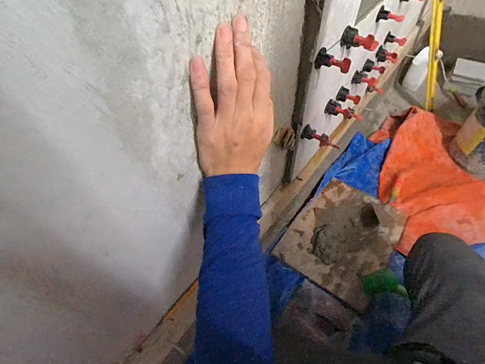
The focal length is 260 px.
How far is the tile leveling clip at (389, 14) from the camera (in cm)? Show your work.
Edges: (376, 16), (404, 16)
Real size ≈ 6.0 cm
Size in the image = 404 - 376 = 28 px
Distance from the camera = focal length · real size / size in the image = 260 · 6.0 / 28 = 55.7 cm
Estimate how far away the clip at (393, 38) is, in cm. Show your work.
Edges: (385, 37), (404, 44)
Real size ≈ 5.5 cm
Size in the image = √((404 - 385)² + (44 - 37)²) = 20 px
Distance from the camera = focal length · real size / size in the image = 260 · 5.5 / 20 = 71.5 cm
